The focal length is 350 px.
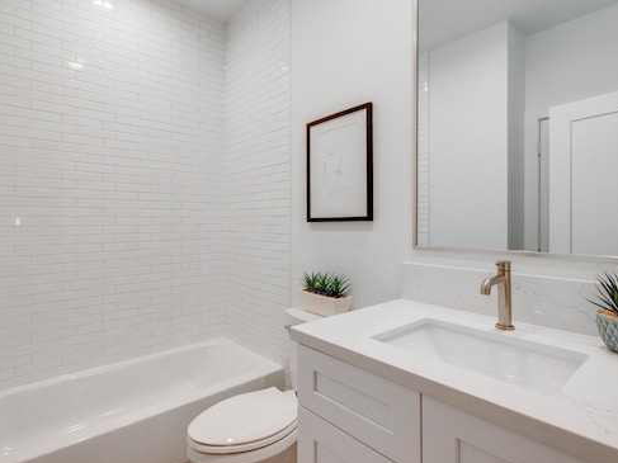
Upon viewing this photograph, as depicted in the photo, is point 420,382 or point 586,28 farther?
point 586,28

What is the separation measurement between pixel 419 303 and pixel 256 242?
131 centimetres

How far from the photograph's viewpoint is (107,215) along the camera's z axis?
2.22m

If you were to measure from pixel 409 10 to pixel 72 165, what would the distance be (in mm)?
2015

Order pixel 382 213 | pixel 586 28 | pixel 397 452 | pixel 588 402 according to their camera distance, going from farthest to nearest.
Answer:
pixel 382 213
pixel 586 28
pixel 397 452
pixel 588 402

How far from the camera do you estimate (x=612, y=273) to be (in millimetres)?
1025

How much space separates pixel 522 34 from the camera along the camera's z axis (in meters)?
1.19

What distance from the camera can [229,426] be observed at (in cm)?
150

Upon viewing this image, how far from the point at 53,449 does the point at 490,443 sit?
1.68 metres

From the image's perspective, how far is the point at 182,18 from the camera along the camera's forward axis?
249 cm

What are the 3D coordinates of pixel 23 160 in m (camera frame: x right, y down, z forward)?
(-1.59, -0.40, 1.93)

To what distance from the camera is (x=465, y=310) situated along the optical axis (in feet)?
4.31

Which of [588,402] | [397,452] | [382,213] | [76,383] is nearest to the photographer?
[588,402]

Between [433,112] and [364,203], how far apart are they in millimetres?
498

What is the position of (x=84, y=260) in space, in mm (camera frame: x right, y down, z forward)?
(-1376, 175, 2149)

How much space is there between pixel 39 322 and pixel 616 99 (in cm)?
275

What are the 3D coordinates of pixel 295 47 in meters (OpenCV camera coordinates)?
(-0.09, -1.11, 2.10)

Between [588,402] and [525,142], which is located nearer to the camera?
[588,402]

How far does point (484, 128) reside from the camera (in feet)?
4.25

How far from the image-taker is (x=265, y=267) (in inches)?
93.3

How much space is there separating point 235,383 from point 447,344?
4.25 ft

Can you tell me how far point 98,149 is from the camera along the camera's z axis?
7.13ft

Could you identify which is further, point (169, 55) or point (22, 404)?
point (169, 55)
